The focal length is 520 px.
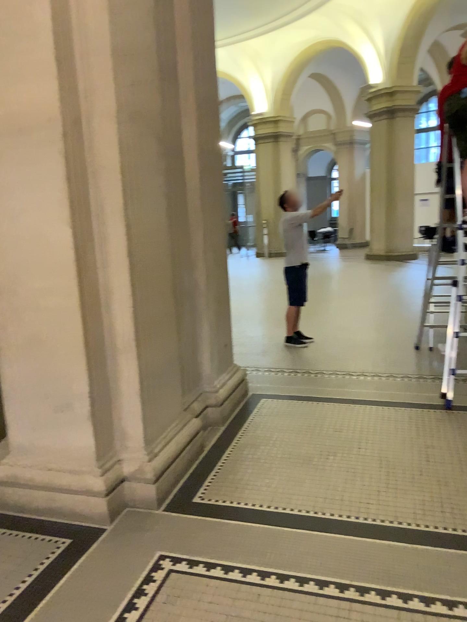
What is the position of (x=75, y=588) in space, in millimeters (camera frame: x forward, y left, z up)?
(2131, 656, -1151)

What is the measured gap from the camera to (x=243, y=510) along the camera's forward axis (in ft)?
8.65

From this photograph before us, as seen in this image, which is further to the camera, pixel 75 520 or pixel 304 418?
pixel 304 418

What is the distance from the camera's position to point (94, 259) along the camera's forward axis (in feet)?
8.57

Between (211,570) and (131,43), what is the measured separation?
8.15 ft

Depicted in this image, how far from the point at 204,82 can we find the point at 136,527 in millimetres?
2913

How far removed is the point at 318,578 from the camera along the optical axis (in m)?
2.12

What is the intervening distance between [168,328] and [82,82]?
1.37 metres

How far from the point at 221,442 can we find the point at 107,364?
1131 millimetres

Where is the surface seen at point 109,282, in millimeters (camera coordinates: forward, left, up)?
(2613, 632, 138)

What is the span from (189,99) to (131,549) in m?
2.75

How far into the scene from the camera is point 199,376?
3.64 m

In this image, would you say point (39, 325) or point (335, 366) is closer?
point (39, 325)

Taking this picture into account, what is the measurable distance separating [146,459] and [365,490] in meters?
1.18

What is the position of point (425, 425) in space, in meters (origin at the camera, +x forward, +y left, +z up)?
(3.53, -1.31, -0.79)

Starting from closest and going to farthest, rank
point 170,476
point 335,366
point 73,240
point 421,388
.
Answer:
point 73,240 < point 170,476 < point 421,388 < point 335,366

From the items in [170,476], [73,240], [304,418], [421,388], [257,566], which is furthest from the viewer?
[421,388]

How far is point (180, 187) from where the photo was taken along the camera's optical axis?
3.42m

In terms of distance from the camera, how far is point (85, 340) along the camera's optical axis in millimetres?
2566

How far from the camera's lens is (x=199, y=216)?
11.9 ft

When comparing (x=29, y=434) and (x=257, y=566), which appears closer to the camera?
(x=257, y=566)

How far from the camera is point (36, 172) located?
95.9 inches

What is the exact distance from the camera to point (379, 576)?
2.12 metres
